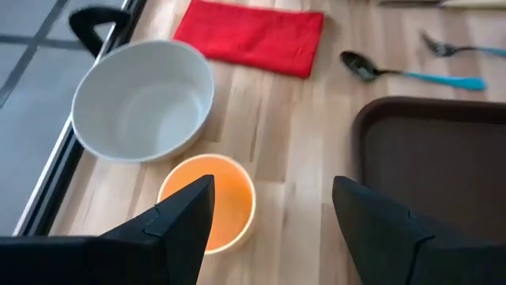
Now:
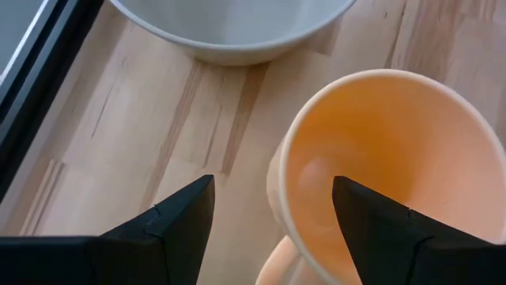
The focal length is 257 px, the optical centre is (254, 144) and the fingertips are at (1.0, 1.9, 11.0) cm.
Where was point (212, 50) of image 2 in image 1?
[149, 159]
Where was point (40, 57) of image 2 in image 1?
[54, 180]
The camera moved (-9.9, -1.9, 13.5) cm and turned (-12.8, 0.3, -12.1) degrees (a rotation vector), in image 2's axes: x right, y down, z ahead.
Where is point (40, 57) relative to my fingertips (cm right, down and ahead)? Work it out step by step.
In image 1: (54, 180)
Lens distortion: small, but the shift is too small to rely on once the turn is undone
Depth ≈ 17.7 cm
Right of the camera ≈ -15.0 cm
Down from the camera ≈ -6.1 cm
Offset = (right, down, depth) - fingertips = (-15.0, -6.1, 17.7) - (1.0, 1.9, 11.0) = (-16.0, -8.0, 6.7) cm
Would closing now pinch that exact spot? no
